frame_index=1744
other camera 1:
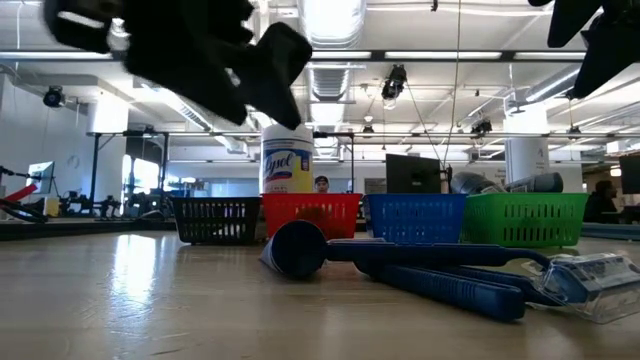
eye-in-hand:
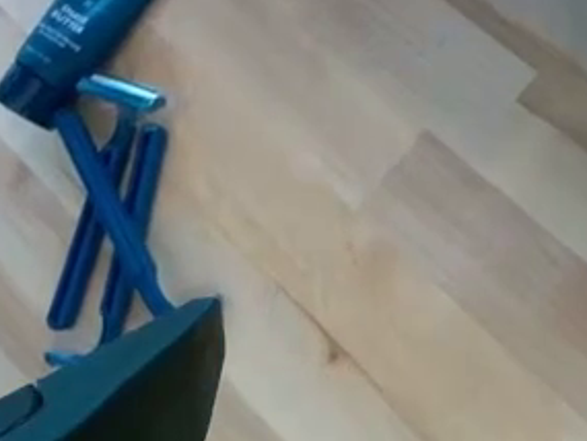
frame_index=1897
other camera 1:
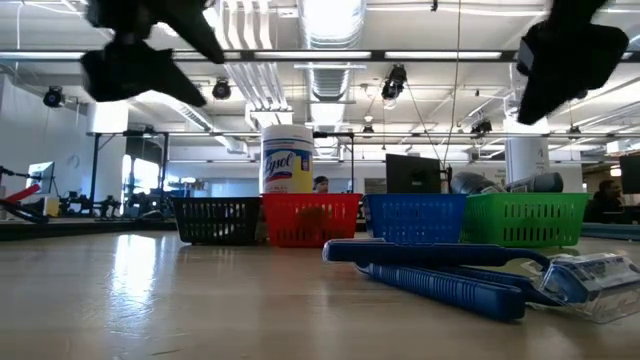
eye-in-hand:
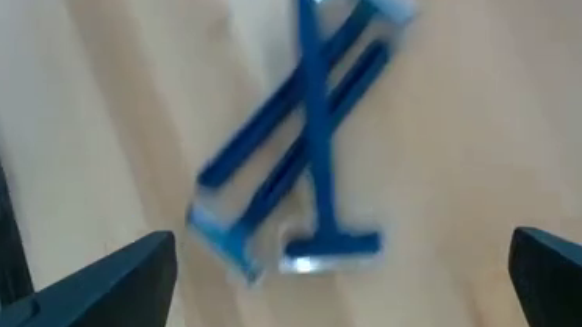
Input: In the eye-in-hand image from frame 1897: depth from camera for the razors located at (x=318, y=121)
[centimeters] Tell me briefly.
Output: Estimated at 20.9 cm.
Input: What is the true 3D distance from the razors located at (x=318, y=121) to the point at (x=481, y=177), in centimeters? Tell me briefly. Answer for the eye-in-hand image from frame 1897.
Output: About 6.9 cm, straight-line.
